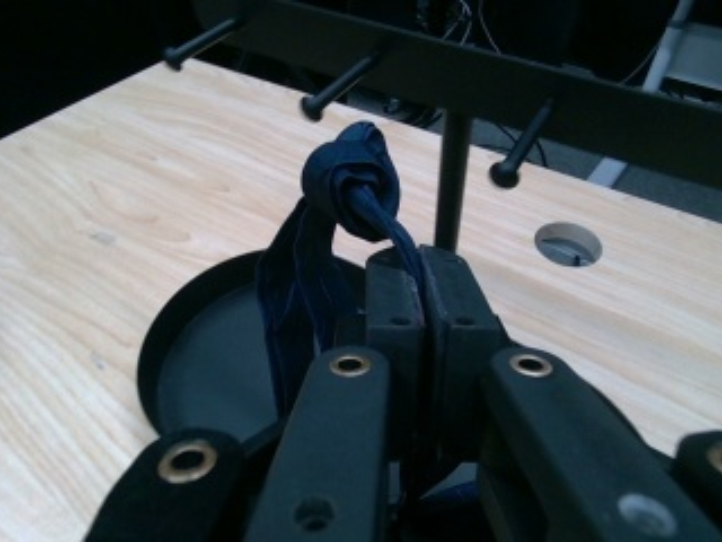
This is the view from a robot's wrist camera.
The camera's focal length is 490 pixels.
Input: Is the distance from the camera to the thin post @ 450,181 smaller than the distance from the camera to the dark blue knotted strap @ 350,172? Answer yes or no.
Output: no
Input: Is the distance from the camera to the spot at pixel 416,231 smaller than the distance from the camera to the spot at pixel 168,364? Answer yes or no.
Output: no
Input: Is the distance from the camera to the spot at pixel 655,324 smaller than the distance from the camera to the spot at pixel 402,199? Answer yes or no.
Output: yes
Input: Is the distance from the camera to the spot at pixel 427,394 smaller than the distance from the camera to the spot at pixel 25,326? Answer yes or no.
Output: yes
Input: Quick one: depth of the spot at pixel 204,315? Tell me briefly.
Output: From the lens, the spot at pixel 204,315 is about 33.7 centimeters away.
